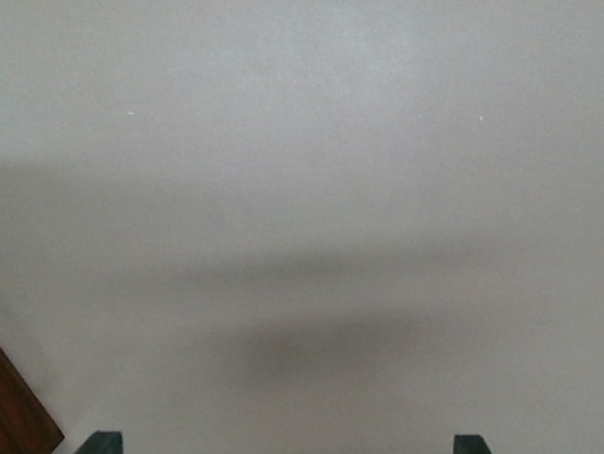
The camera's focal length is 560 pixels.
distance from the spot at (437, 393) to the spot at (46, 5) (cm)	53
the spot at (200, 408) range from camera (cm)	59
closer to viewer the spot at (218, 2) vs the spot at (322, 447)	spot at (218, 2)
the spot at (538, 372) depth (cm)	56
